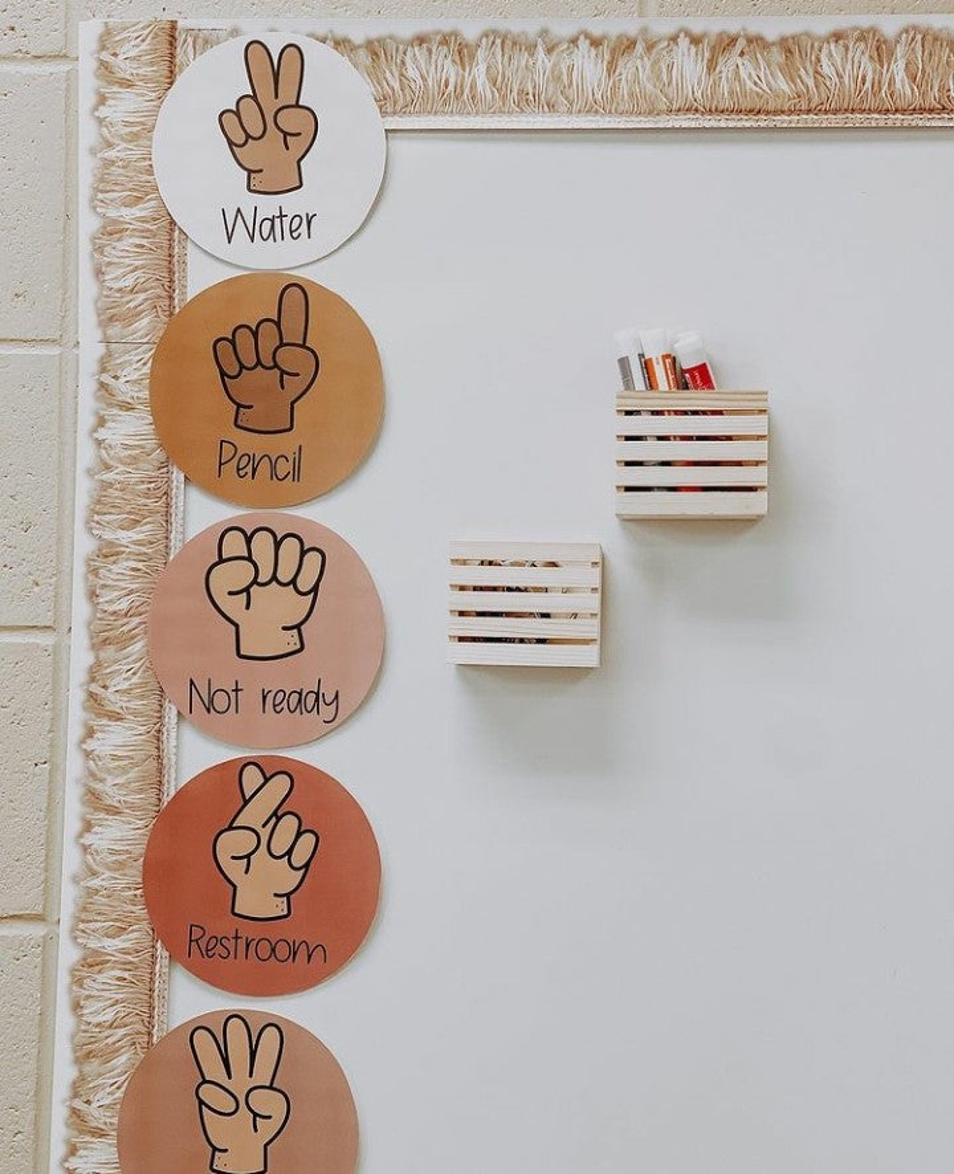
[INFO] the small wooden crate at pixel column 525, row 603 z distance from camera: 110 cm
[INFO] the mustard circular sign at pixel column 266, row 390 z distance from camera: 116 cm
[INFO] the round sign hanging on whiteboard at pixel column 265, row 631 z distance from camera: 116 cm
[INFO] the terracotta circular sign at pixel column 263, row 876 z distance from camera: 116 cm
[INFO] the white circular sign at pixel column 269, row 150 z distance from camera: 116 cm
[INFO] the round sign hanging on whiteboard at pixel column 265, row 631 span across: 17 cm
